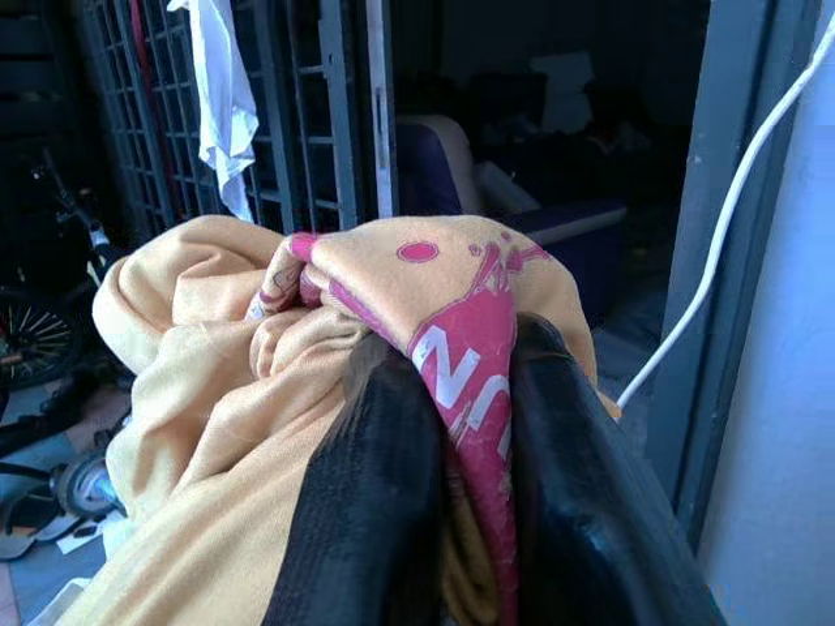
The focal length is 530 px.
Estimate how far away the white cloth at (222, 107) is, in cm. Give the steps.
Physical size ≈ 10.5 cm
Endpoints: (201, 113), (253, 101)
Size in pixels = √((253 - 201)² + (113 - 101)²) = 53 px
Distance from the camera = focal length · physical size / size in pixels = 530 · 10.5 / 53 = 105.0 cm
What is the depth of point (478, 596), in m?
0.065
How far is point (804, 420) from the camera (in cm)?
60.5
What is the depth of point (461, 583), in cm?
6.4
